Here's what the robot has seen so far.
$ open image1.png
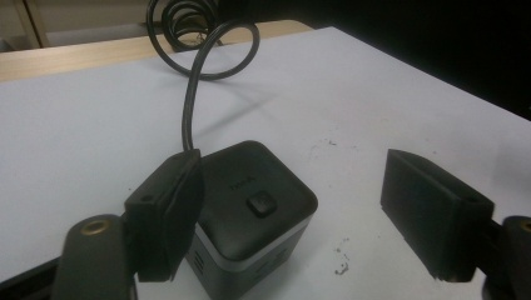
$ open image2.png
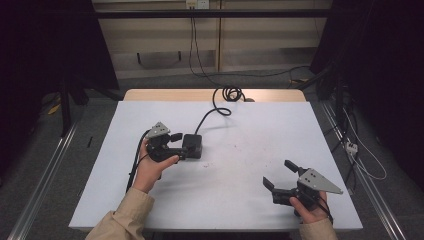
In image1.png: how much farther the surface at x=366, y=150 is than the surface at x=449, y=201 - 20.6 centimeters
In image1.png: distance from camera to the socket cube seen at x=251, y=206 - 12.8 centimeters
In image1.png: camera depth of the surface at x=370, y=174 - 25.1 centimeters
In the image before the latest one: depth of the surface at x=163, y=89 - 28.0 centimeters
